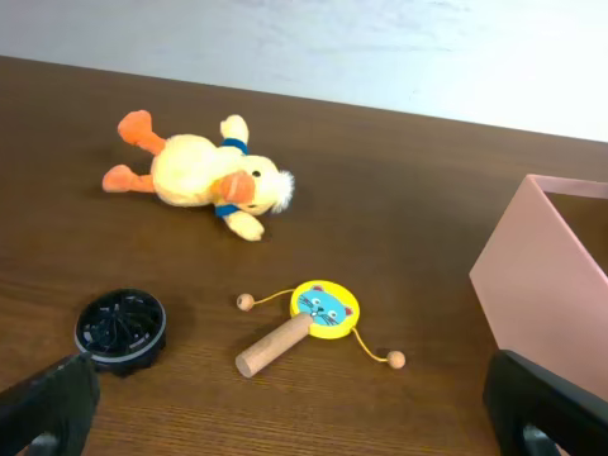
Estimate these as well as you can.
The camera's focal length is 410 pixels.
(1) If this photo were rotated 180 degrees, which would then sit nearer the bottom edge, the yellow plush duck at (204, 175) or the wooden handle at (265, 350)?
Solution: the yellow plush duck
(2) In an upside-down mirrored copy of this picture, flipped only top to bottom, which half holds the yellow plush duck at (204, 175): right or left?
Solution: left
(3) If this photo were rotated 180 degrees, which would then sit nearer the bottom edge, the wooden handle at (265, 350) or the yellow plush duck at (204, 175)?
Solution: the yellow plush duck
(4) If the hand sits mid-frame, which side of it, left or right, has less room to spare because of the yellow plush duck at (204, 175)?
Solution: left
